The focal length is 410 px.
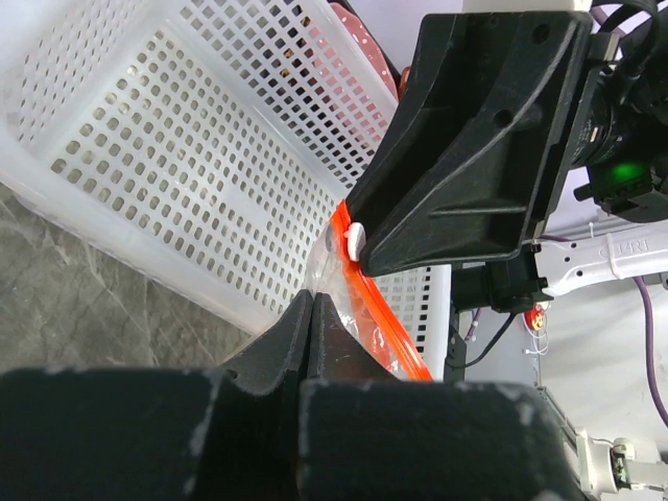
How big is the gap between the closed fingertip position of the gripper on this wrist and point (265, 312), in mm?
65

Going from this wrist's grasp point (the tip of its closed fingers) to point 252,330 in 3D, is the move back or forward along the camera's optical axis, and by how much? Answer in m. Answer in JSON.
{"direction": "forward", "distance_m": 0.048}

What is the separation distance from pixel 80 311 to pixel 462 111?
235mm

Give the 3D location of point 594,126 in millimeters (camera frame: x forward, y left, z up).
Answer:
(205, -133, 64)

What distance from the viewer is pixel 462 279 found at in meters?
0.598

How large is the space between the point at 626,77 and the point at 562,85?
0.080 m

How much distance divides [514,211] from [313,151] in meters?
0.267

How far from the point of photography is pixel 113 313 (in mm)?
249

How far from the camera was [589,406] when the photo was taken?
159.7cm

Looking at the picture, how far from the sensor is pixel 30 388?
0.032 meters

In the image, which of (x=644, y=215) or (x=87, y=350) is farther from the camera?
(x=644, y=215)

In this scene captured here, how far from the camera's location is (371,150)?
414 millimetres

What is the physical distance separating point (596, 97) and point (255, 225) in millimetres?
252

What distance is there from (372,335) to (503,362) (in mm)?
698

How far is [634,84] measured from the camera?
0.673ft

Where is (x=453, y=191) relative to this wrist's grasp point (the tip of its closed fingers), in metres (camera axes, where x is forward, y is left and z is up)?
(0.019, -0.056, 0.043)

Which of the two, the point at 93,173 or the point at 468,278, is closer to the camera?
the point at 93,173

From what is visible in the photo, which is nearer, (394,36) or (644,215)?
(644,215)

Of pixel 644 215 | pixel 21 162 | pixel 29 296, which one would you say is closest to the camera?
pixel 21 162

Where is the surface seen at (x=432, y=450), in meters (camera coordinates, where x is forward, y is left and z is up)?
(0.030, -0.007, -0.014)

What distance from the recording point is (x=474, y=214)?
184mm

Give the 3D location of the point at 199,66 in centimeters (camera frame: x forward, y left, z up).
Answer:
(33.4, 10.9, 15.4)

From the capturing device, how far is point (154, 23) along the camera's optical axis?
304 mm

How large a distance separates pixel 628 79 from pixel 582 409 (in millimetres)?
1802

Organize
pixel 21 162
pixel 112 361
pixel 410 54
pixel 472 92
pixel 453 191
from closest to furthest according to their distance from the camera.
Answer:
1. pixel 21 162
2. pixel 453 191
3. pixel 472 92
4. pixel 112 361
5. pixel 410 54

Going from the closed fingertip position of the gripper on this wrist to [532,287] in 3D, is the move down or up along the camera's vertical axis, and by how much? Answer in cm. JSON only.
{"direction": "down", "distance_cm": 2.6}

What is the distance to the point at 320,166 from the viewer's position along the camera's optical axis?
1.398 feet
